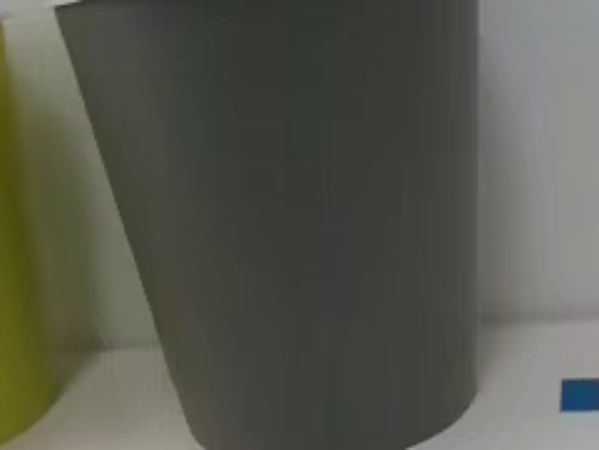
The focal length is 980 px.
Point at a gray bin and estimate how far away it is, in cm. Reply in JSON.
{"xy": [297, 195], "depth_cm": 41.5}
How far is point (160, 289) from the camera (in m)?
0.475
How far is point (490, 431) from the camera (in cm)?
47.5
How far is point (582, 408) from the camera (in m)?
0.479
